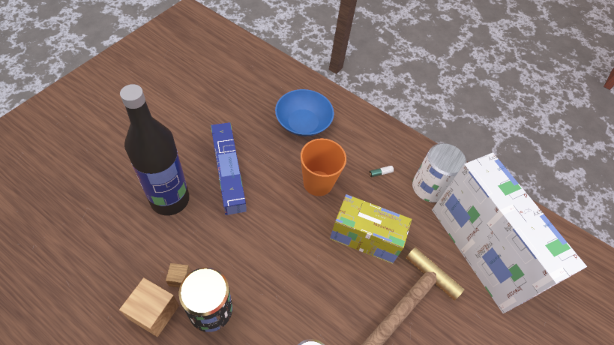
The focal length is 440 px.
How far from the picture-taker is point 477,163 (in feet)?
2.474

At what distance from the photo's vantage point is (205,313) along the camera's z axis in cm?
64.2

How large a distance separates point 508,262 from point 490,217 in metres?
0.079

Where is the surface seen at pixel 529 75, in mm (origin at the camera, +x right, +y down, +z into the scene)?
(1136, -496, 2272)

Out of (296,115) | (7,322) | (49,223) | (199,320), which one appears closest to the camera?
(199,320)

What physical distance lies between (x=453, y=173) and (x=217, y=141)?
0.461 metres

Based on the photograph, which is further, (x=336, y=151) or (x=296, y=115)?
(x=296, y=115)

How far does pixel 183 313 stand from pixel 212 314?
0.121 metres

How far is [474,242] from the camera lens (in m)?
0.800

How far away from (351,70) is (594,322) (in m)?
1.614

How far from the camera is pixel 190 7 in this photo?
45.69 inches

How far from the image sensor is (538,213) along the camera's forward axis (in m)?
0.712

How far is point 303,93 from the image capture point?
3.253 ft

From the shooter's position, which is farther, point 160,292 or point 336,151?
point 336,151

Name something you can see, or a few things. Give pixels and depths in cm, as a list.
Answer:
- bowl (304, 112): 99.7 cm
- cube (150, 307): 68.7 cm
- can (438, 171): 81.6 cm

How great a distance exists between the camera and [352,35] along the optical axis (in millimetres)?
2322

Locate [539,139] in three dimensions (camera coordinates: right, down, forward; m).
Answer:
(1.068, -0.154, 2.049)

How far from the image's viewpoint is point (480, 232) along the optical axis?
0.773 meters
